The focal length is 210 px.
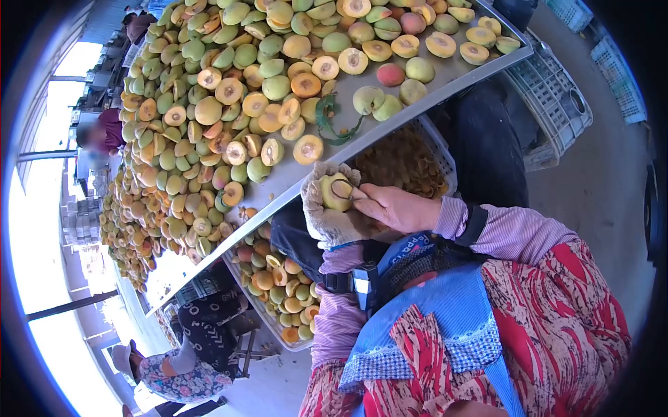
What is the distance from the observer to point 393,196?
27.3 cm

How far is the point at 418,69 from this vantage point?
12.24 inches

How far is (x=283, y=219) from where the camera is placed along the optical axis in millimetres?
423

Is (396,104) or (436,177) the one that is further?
(436,177)

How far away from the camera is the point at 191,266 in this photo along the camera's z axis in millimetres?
588

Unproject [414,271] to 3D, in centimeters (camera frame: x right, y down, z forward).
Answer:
(12.9, 9.5, 32.8)

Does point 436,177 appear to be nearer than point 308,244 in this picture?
No

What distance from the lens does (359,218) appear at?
32.9cm

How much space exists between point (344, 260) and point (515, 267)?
9.28 inches

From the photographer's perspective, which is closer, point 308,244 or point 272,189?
point 308,244

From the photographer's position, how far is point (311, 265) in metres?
0.394

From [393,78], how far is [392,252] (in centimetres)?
34.3

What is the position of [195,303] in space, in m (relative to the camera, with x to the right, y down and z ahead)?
(-0.608, 0.386, 0.715)

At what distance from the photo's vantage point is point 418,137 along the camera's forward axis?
59.3 cm

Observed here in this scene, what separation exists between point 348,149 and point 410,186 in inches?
12.88

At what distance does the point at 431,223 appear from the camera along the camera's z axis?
0.844ft

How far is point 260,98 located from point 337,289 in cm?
42.0

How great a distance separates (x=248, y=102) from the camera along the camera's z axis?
1.309 feet

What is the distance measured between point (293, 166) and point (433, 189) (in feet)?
1.376

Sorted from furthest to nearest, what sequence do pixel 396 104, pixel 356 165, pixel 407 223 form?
pixel 356 165 > pixel 396 104 > pixel 407 223

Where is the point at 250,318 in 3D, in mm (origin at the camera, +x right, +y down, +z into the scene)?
(-500, 614, 1069)

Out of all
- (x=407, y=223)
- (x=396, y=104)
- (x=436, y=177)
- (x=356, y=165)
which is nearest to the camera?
(x=407, y=223)

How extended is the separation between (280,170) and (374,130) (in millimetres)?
237
